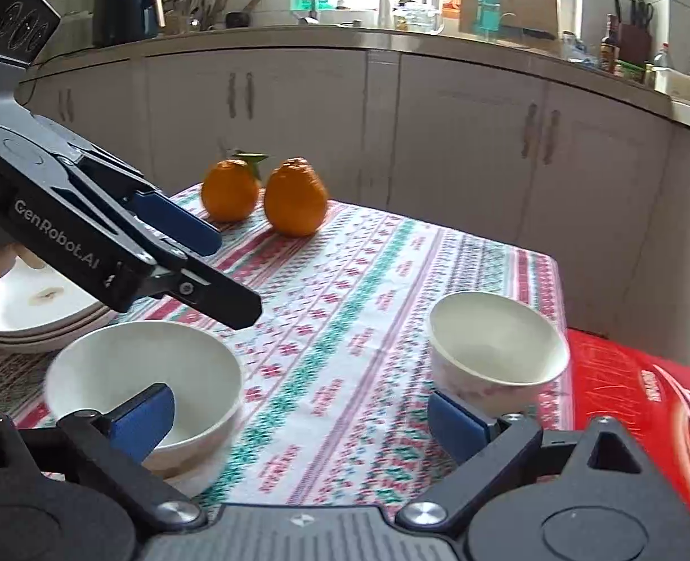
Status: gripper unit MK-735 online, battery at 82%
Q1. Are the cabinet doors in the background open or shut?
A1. Shut

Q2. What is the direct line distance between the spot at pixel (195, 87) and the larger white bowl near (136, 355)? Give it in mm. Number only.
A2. 1159

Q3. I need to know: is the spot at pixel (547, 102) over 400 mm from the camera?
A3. yes

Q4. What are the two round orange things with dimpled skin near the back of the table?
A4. Oranges or similar citrus fruit

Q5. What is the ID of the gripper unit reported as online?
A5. MK-735

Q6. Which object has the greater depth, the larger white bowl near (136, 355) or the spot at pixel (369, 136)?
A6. spot at pixel (369, 136)

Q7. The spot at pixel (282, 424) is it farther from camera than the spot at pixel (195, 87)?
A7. no

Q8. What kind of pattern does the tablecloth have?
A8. Colourful patterned stripes on white

